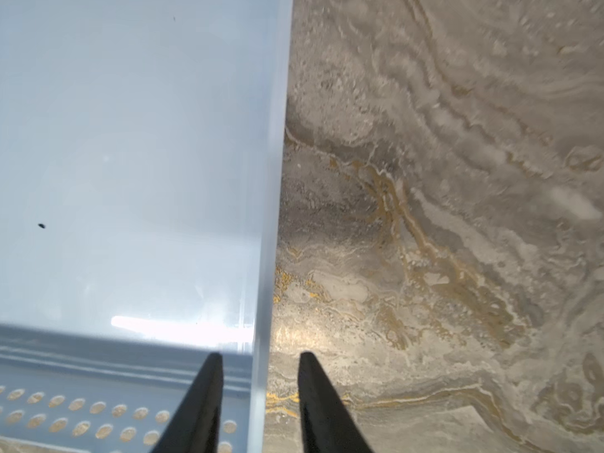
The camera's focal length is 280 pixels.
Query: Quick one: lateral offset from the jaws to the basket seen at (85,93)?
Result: The left-right offset of the basket seen at (85,93) with respect to the end effector is 0.125 m to the left.
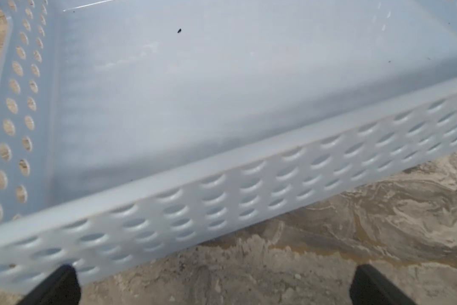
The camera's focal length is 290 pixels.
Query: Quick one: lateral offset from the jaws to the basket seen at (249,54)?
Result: The left-right offset of the basket seen at (249,54) with respect to the end effector is 0.022 m to the right.
